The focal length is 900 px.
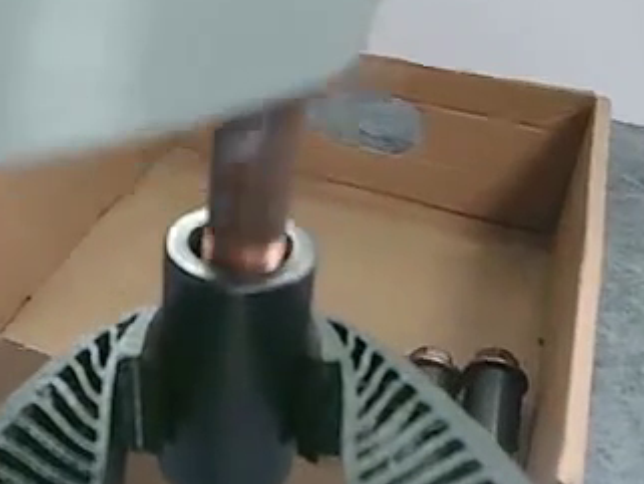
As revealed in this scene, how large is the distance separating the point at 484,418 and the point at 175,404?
0.560ft

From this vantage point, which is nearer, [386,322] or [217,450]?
[217,450]

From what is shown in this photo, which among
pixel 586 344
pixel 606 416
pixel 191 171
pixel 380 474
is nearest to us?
pixel 380 474

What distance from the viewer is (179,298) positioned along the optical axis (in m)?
0.109

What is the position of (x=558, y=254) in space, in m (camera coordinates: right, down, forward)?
(0.084, 0.004, 0.322)

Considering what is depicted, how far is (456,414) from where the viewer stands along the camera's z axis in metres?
0.103

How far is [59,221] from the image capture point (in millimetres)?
313

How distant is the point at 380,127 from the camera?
0.405 m

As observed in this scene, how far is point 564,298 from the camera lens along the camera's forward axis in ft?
0.881

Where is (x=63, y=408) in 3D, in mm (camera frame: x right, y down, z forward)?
(-29, 19, 105)

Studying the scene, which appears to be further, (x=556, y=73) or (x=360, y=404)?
(x=556, y=73)

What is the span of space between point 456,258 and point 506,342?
46 mm

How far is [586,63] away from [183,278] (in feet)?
1.233

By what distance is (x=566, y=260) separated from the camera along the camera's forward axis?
29.0 cm

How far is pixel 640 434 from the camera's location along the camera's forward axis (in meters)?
0.283

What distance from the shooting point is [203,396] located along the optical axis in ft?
0.370

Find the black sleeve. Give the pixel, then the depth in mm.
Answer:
(231, 384), 111 mm

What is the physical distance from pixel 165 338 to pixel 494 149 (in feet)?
0.836
